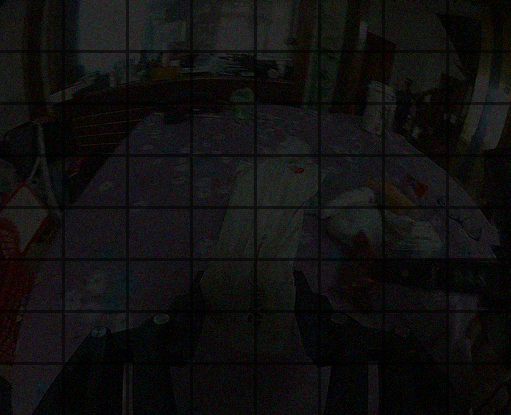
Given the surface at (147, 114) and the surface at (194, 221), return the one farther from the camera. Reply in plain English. As for the surface at (147, 114) and the surface at (194, 221), the farther away is the surface at (147, 114).
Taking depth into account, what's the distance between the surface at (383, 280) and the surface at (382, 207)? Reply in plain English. A string stretched from the surface at (383, 280) to the surface at (382, 207) would measure 0.19 meters.
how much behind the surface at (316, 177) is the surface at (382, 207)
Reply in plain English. From the viewpoint, the surface at (382, 207) is farther than the surface at (316, 177) by approximately 0.17 meters.
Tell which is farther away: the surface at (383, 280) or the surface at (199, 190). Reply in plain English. When the surface at (383, 280) and the surface at (199, 190) are compared by camera distance, the farther is the surface at (199, 190).
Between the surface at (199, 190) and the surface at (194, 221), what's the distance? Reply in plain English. The distance of the surface at (199, 190) from the surface at (194, 221) is about 0.06 meters.
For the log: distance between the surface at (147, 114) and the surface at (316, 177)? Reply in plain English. Taking depth into account, the surface at (147, 114) and the surface at (316, 177) are 0.89 meters apart.
